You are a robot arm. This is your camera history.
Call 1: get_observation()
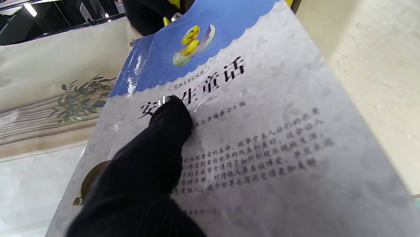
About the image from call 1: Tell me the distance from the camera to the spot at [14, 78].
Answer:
37.2 inches
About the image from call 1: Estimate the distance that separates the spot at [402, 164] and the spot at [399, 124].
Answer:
1.8 inches
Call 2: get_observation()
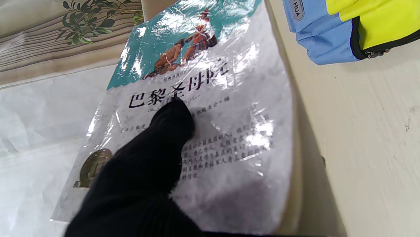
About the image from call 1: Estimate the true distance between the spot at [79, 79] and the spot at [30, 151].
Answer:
15.3 inches
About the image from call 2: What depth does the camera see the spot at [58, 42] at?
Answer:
27.2 inches
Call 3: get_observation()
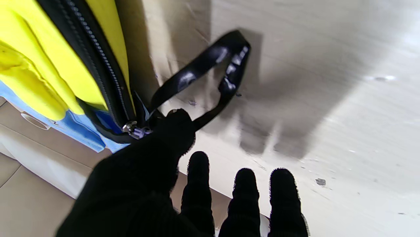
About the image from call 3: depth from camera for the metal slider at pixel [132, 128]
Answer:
4.9 inches
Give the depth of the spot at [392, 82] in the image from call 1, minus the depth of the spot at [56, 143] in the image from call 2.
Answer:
-16.0 inches
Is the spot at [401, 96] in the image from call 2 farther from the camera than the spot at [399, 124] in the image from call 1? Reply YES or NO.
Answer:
YES
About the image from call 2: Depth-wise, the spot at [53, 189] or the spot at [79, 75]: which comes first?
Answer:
The spot at [53, 189]
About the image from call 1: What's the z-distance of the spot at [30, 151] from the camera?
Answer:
26.5 inches
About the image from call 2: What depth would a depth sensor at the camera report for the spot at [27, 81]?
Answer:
25.8 inches
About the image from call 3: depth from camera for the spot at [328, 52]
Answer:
2.7 inches
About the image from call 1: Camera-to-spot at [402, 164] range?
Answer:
7.4 inches
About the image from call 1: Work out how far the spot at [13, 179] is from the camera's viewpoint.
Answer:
24.2 inches
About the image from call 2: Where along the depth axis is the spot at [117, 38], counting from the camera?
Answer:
26.3 inches
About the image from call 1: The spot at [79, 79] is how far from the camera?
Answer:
34.9 inches
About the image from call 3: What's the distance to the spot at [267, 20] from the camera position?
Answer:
2.8 inches
